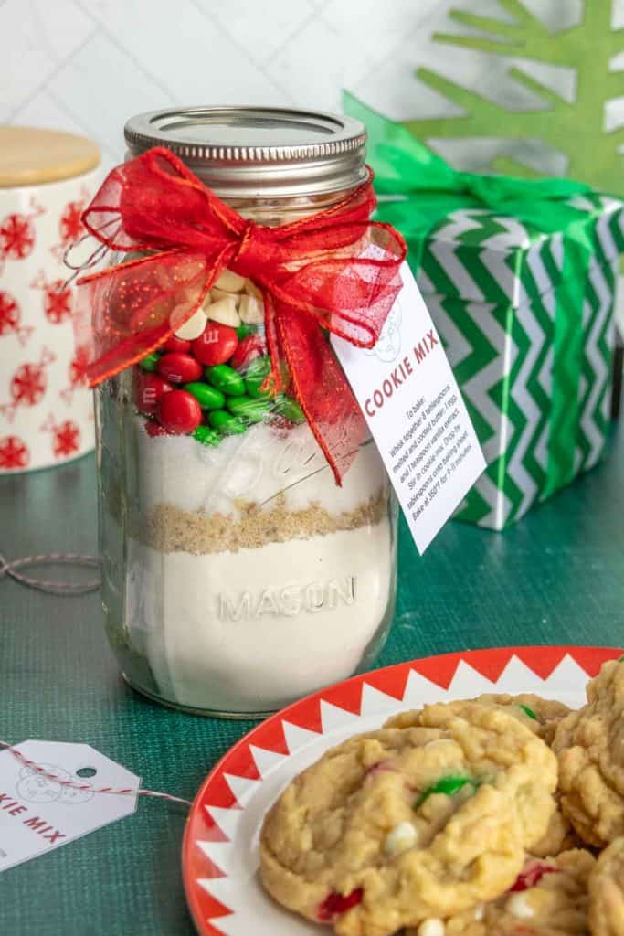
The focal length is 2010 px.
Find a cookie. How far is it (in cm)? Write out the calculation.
Position in the image: (512, 706)
Endpoints: (386, 723), (569, 711)
Apparent span = sqrt((569 - 386)**2 + (723 - 711)**2) = 183 px
Real span ~ 5.1 cm
Depth = focal length * real span / apparent span = 2010 * 5.1 / 183 = 56.0 cm
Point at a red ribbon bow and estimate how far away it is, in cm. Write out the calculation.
Position in the image: (276, 260)
Endpoints: (85, 227), (380, 327)
Apparent span = sqrt((380 - 85)**2 + (327 - 227)**2) = 311 px
Real span ~ 8.8 cm
Depth = focal length * real span / apparent span = 2010 * 8.8 / 311 = 56.9 cm
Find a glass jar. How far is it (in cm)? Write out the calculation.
Position in the image: (246, 473)
Endpoints: (237, 712), (246, 109)
Apparent span = sqrt((246 - 237)**2 + (712 - 109)**2) = 603 px
Real span ~ 17.7 cm
Depth = focal length * real span / apparent span = 2010 * 17.7 / 603 = 59.0 cm
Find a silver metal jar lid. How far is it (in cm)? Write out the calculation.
Position in the image: (258, 148)
Endpoints: (124, 132), (364, 163)
Apparent span = sqrt((364 - 124)**2 + (163 - 132)**2) = 242 px
Real span ~ 6.8 cm
Depth = focal length * real span / apparent span = 2010 * 6.8 / 242 = 56.5 cm
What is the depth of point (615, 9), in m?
0.849
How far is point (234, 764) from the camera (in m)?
0.560
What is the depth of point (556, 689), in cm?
60.3
